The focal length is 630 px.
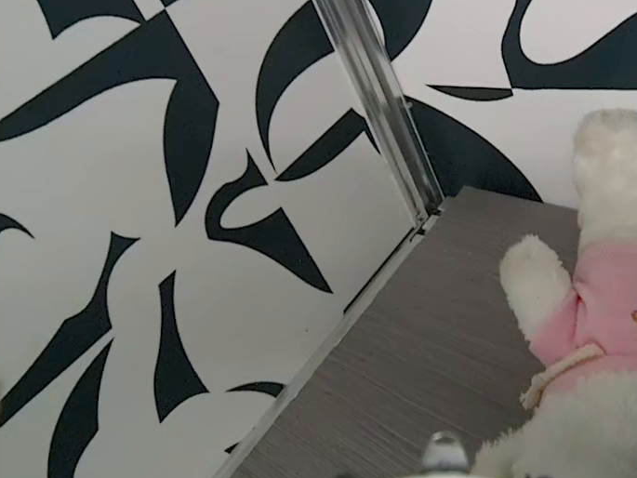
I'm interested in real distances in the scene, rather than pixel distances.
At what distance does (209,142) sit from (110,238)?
0.331 feet

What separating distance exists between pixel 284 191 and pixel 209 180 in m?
0.073

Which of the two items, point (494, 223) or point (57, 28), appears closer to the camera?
point (57, 28)

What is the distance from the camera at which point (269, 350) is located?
626mm

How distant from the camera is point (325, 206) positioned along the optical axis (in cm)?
63.2

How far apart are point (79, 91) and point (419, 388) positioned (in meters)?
0.322

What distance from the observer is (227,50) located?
0.539 metres

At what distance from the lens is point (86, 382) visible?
1.742ft

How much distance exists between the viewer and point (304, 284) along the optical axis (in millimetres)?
635

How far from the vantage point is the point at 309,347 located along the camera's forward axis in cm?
65.4

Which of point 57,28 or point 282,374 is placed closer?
point 57,28

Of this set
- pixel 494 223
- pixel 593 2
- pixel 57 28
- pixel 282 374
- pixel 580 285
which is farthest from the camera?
pixel 282 374

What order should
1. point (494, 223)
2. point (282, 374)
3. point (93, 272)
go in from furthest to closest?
1. point (282, 374)
2. point (494, 223)
3. point (93, 272)

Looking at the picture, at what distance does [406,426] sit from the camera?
486 millimetres

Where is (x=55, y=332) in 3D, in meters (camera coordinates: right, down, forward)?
(-0.177, 0.057, 0.510)

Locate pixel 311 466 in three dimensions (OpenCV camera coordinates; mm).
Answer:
(1, 157, 509)

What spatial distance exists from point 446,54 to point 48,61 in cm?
30.8

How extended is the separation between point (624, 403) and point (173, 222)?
37.5 centimetres

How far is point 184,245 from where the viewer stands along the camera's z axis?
1.820ft

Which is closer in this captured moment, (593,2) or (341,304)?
(593,2)

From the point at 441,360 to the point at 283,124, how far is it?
24.2 centimetres

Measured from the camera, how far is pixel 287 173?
1.967 feet

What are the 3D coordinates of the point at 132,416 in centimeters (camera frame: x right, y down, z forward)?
(-13.7, 12.5, 56.0)
